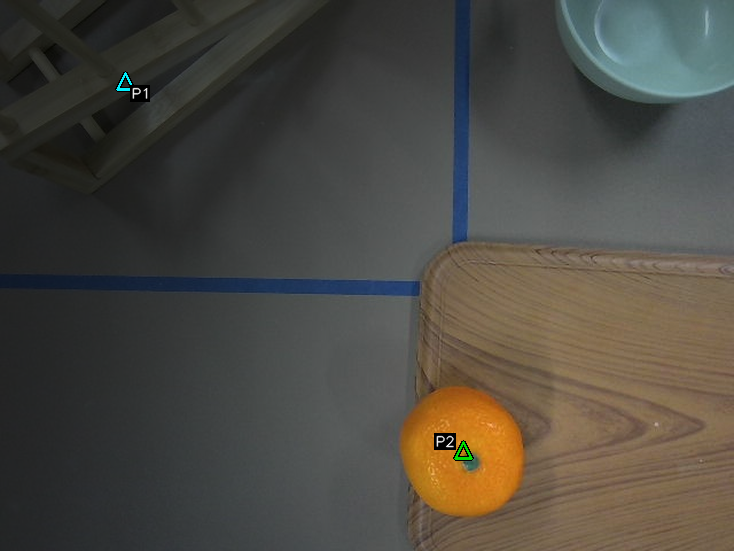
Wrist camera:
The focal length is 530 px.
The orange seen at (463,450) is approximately 7 cm in width.
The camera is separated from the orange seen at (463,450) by 29 cm.
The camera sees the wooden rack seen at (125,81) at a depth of 29 cm.
